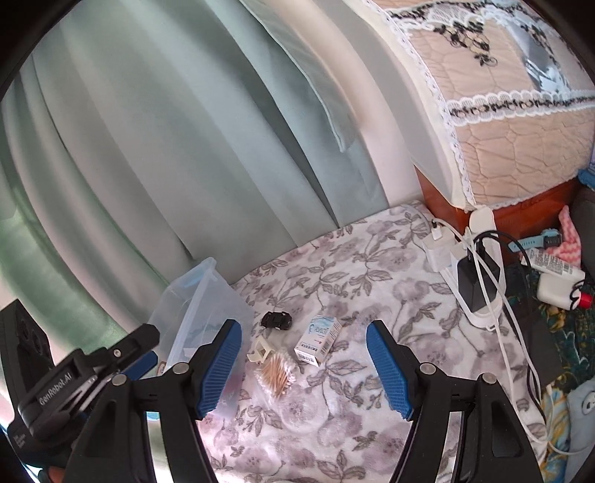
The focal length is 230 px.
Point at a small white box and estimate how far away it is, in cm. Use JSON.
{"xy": [318, 340], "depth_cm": 33.0}
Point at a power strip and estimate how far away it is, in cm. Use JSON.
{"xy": [481, 219], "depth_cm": 23.8}
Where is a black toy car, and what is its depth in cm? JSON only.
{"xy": [277, 320], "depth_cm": 41.5}
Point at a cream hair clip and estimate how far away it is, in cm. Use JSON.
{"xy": [261, 350], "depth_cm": 39.6}
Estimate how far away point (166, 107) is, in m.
0.318
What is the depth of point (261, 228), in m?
0.543
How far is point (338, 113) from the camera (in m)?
0.324
